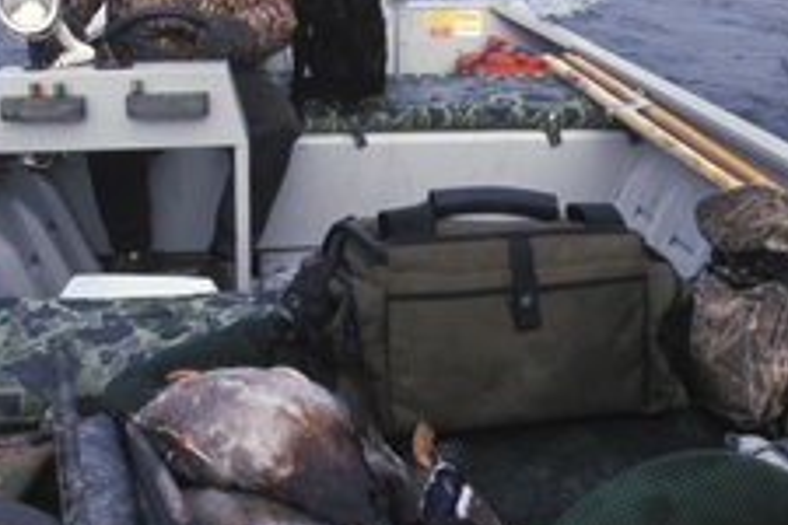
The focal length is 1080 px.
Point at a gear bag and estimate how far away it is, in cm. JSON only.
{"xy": [488, 313], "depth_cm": 120.1}
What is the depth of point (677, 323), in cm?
127.6
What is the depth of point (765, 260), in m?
1.28
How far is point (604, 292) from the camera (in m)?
1.23
